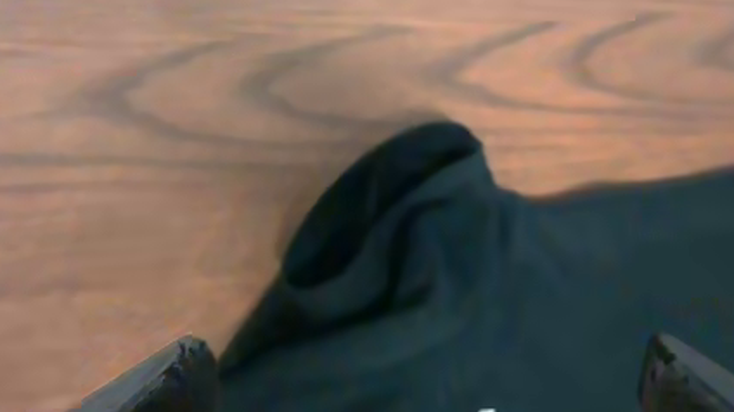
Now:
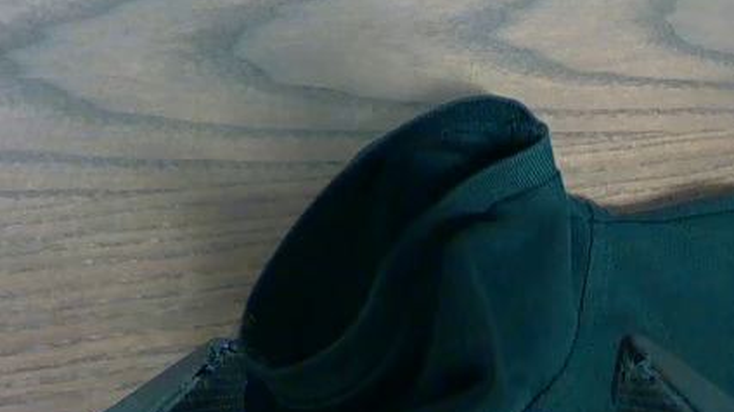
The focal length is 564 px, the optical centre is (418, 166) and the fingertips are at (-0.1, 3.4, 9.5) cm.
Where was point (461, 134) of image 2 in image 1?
[425, 147]
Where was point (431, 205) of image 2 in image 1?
[405, 194]
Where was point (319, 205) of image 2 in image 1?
[329, 194]
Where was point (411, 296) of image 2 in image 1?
[388, 252]
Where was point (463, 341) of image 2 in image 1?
[422, 282]
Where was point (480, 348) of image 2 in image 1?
[433, 286]
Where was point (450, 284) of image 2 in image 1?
[415, 245]
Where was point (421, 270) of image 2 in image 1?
[395, 235]
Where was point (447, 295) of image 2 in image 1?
[412, 252]
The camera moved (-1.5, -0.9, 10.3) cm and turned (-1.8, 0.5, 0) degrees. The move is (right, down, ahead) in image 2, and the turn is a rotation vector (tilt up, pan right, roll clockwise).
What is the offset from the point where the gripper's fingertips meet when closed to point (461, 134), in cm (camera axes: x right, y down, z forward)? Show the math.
In image 1: (425, 147)
Lens distortion: small
Without the rotation = (425, 147) rotated by (1.8, -0.5, 0) degrees = (420, 129)
Shift in x = 420 - 461 = -41 px
Pixels from centre = 420 - 418 = 2 px
Depth = (focal length × move right - pixels from centre × move ahead) / shift = (564 × (-1.5) - 2 × 10.3) / (-41) = (-846 - 20.6) / (-41) = -866.6 / (-41) = 21.1 cm
Right of the camera = (x - centre x) × depth / focal length = (461 - 418) × 21.1 / 564 = 1.6 cm
Down from the camera = (y - centre y) × depth / focal length = (134 - 166) × 21.1 / 564 = -1.2 cm
Offset = (right, down, depth) - fingertips = (1.6, -1.2, 21.1) - (-0.1, 3.4, 9.5) = (1.7, -4.6, 11.6) cm
Between the fingers? no
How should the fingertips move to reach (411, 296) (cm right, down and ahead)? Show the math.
In image 1: (388, 252)
Lens distortion: small
Without the rotation = (388, 252) rotated by (1.8, -0.5, 0) degrees = (383, 234)
Shift in y = 234 - 296 = -62 px
Pixels from centre = 234 - 166 = 68 px
Depth = (focal length × move down - pixels from centre × move ahead) / shift = (564 × (-0.9) - 68 × 10.3) / (-62) = (-507.6 - 700.4) / (-62) = -1208 / (-62) = 19.5 cm
Right of the camera = (x - centre x) × depth / focal length = (411 - 418) × 19.5 / 564 = -0.2 cm
Down from the camera = (y - centre y) × depth / focal length = (296 - 166) × 19.5 / 564 = 4.5 cm
Offset = (right, down, depth) - fingertips = (-0.2, 4.5, 19.5) - (-0.1, 3.4, 9.5) = (-0.1, 1.1, 10.0) cm
Between the fingers? no
